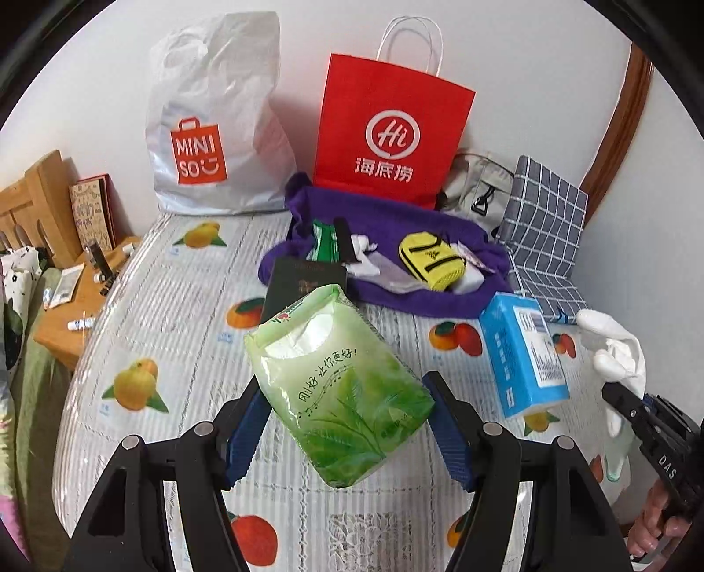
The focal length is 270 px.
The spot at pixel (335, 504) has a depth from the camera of 19.5 centimetres.
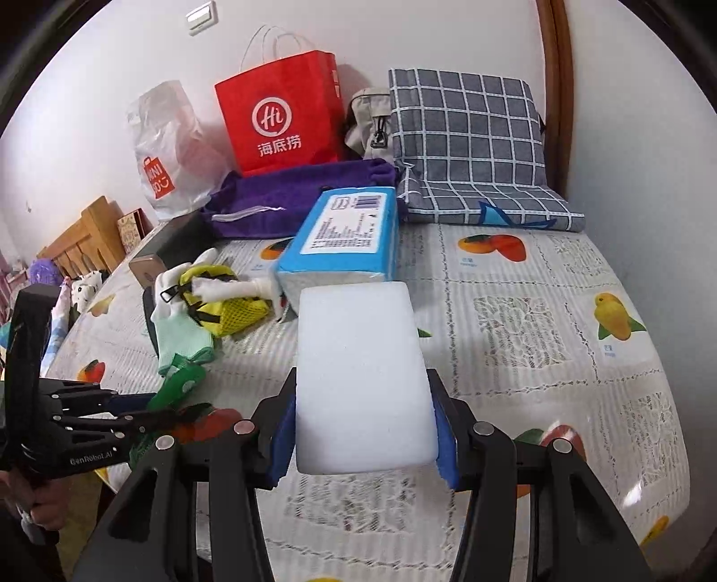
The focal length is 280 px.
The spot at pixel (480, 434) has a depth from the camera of 6.9 centimetres.
